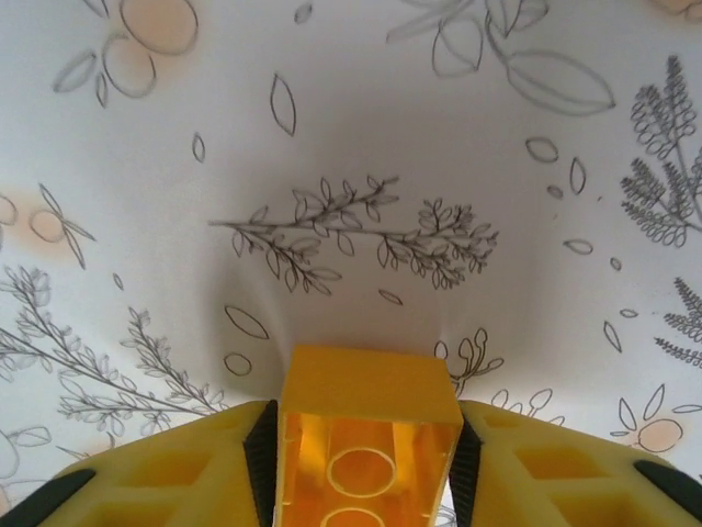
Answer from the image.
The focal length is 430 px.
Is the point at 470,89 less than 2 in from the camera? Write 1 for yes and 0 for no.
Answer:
0
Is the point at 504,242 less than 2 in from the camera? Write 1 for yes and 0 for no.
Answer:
0
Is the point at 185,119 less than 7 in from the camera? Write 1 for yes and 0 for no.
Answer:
1
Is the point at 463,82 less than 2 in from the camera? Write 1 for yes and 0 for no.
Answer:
0
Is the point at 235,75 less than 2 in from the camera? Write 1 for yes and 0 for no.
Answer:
0
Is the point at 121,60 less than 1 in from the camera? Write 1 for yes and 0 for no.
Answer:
0
